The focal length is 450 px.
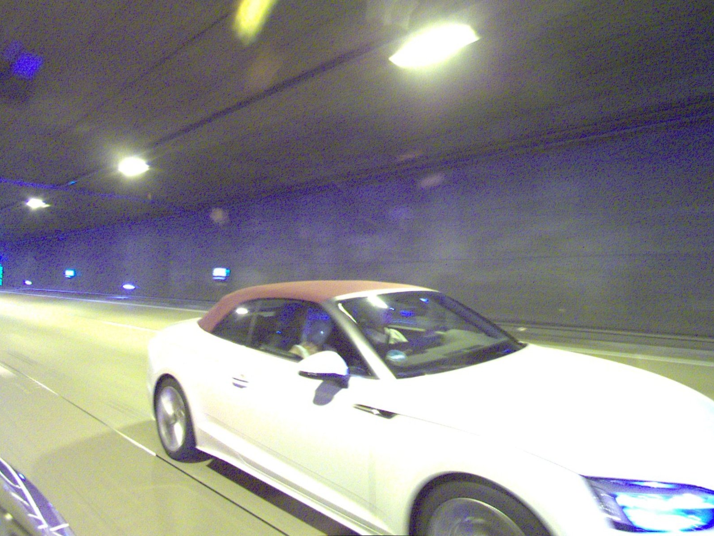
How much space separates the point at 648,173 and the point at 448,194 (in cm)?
468

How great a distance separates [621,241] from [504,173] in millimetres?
3113

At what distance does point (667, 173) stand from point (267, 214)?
13.2 metres

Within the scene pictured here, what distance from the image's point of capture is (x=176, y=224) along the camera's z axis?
22.7 metres

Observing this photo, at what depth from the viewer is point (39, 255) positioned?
38.2 meters

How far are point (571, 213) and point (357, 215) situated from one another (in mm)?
6588

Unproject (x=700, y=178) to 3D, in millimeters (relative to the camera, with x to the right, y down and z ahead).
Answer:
(6470, -1633, 8086)

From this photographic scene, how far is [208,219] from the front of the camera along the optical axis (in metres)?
20.5

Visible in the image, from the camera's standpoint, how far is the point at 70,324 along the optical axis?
1368 centimetres

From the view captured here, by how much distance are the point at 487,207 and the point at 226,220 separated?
12.2m

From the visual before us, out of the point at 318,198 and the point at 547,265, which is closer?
the point at 547,265

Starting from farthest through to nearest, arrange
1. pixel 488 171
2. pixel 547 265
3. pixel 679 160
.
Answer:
1. pixel 488 171
2. pixel 547 265
3. pixel 679 160

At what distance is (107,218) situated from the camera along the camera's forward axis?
26.4 meters

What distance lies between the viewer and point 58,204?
73.9 feet

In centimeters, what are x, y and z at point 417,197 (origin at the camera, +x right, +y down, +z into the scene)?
(173, -196, 1264)

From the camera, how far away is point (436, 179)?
482 inches

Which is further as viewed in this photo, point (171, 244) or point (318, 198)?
point (171, 244)

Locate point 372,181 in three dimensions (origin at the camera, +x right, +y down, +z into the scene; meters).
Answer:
(0.50, -2.58, 13.70)

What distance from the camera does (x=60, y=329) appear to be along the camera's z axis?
12.4 meters

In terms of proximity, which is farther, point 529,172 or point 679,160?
point 529,172

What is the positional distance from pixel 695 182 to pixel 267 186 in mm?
12835

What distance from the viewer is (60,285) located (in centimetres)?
3420

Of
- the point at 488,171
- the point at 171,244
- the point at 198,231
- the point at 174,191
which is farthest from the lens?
the point at 171,244
